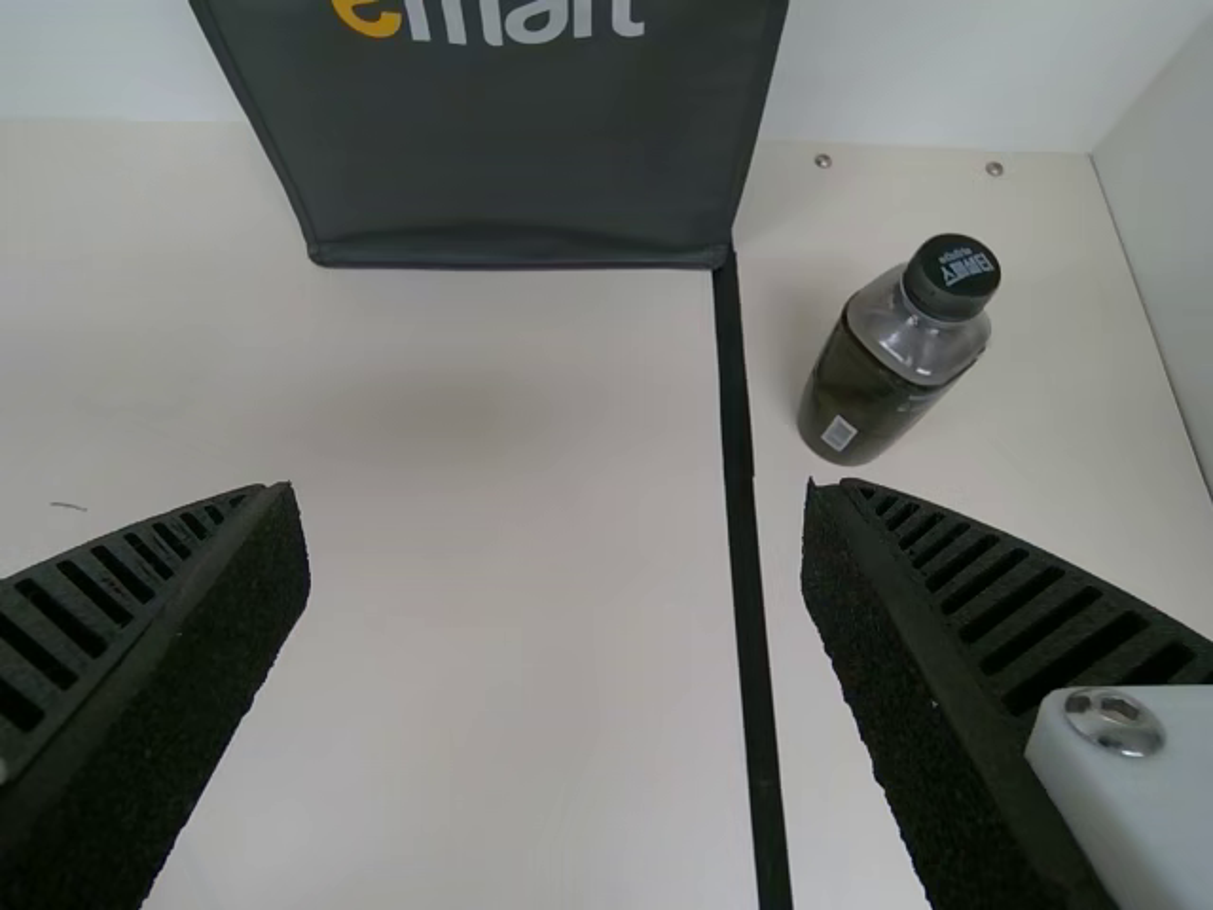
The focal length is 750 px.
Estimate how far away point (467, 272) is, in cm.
52.9
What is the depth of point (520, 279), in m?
0.529
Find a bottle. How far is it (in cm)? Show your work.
Location: (895, 353)
Endpoints: (848, 300), (945, 393)
Apparent span = sqrt((945 - 848)^2 + (393 - 300)^2) = 134 px
Actual span: about 6.9 cm
Distance = focal length * actual span / apparent span = 750 * 6.9 / 134 = 38.6 cm
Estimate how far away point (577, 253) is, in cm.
51.8
